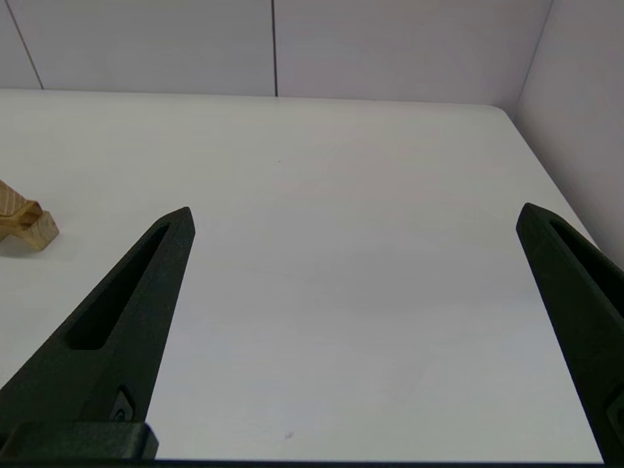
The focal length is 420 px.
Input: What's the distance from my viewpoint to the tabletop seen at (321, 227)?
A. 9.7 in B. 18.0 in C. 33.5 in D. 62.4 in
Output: B. 18.0 in
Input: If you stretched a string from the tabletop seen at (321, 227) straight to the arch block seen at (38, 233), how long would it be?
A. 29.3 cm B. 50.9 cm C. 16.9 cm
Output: A. 29.3 cm
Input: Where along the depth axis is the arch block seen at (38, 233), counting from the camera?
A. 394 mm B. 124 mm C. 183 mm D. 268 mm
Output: A. 394 mm
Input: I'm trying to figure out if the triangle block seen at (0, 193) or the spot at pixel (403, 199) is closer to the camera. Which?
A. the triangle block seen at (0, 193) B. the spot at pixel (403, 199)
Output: A. the triangle block seen at (0, 193)
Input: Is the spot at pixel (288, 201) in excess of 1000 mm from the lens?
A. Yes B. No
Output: B. No
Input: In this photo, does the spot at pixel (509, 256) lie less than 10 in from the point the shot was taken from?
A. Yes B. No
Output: B. No
